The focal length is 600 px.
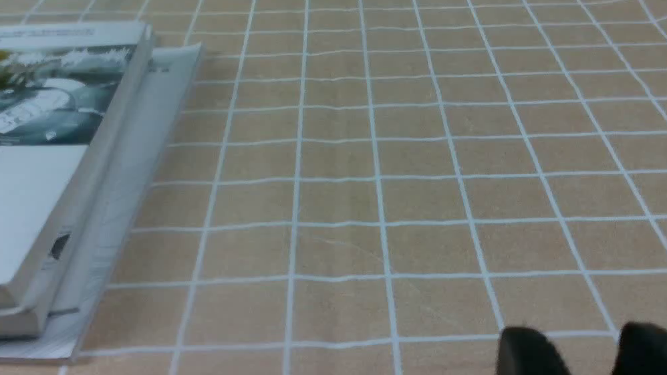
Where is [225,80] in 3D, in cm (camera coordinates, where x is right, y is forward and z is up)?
(-8.7, 49.6, 8.7)

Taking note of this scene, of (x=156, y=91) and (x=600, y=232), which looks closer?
(x=600, y=232)

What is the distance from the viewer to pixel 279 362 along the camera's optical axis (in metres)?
0.279

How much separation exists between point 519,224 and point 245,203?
164 millimetres

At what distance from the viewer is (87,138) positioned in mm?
359

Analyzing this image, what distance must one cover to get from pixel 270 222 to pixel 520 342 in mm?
257

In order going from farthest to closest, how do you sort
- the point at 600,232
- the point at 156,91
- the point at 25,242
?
1. the point at 156,91
2. the point at 600,232
3. the point at 25,242

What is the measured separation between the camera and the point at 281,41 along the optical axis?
0.552m

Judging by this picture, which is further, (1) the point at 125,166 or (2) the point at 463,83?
(2) the point at 463,83

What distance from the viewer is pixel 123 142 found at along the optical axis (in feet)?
1.361

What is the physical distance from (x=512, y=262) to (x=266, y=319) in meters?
0.137

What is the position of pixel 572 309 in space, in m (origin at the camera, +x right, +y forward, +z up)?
(0.120, 0.302, -0.061)

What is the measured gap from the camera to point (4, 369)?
276 mm

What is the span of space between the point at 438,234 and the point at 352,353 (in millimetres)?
97

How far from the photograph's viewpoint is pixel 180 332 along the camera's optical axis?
0.961ft

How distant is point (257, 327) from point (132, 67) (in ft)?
0.790

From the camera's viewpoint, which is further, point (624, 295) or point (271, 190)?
point (271, 190)

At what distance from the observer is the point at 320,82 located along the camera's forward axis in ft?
1.611

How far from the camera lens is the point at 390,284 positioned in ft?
1.039

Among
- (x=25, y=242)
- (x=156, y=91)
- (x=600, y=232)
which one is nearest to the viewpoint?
(x=25, y=242)

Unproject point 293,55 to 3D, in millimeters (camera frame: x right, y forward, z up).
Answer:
(-35, 528, 114)

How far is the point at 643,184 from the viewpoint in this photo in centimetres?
38.1

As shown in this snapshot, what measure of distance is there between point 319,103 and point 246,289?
0.635 ft
